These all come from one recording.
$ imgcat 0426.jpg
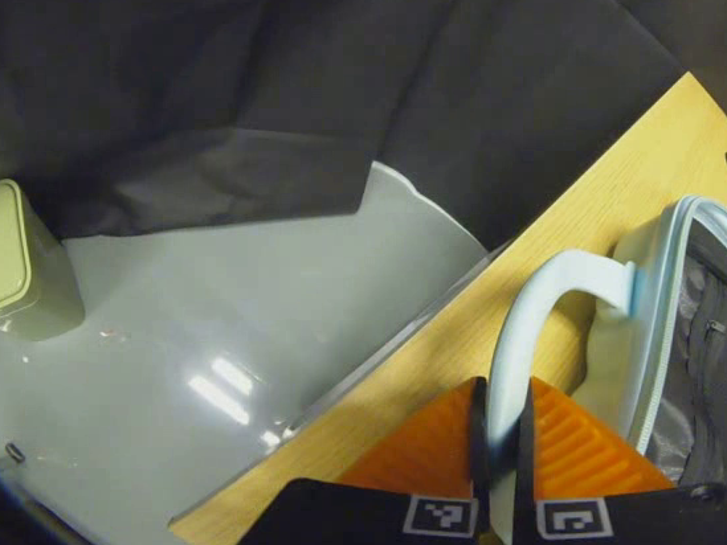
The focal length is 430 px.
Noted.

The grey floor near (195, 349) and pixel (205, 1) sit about 67cm from each other.
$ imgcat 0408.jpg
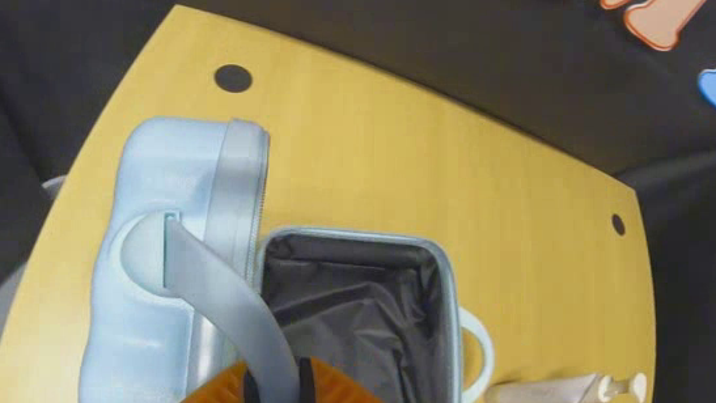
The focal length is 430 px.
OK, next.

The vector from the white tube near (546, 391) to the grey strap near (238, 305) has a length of 47cm.
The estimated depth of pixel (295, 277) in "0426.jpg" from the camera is 91cm.
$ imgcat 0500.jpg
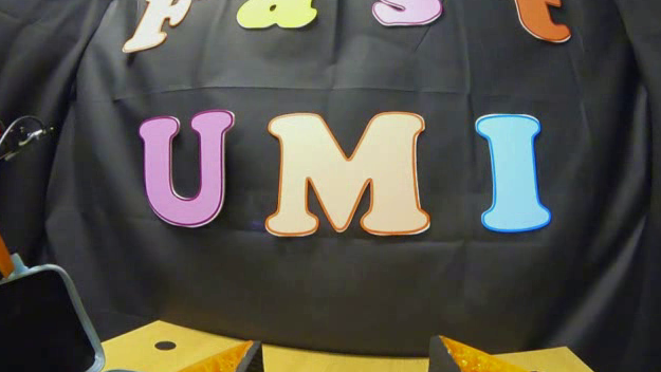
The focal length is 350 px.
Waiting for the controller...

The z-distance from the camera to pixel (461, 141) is 73cm.
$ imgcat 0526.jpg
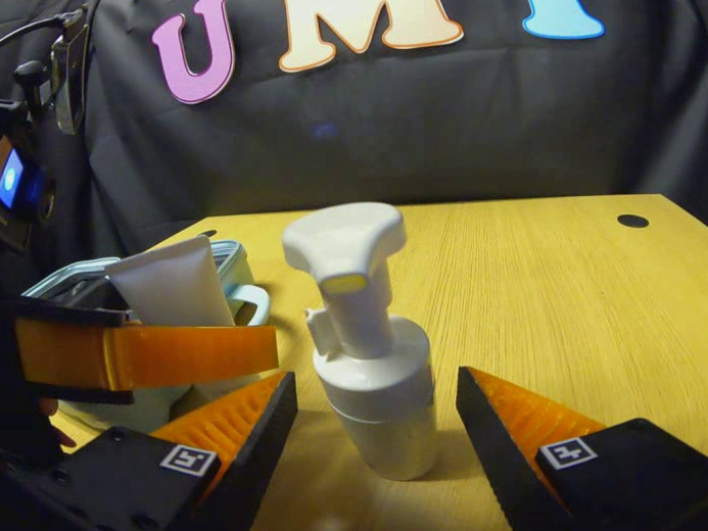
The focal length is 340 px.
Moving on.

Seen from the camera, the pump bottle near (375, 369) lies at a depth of 11cm.
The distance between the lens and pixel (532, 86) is 43cm.
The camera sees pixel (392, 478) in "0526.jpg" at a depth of 17cm.
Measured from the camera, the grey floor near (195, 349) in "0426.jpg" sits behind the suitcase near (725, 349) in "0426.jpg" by 61cm.
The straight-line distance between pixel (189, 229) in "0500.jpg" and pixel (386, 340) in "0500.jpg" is 57cm.
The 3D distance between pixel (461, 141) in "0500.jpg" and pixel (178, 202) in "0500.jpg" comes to 71cm.
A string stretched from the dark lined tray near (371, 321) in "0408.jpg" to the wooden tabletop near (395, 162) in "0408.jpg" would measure 27cm.
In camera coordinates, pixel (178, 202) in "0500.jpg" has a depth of 79cm.
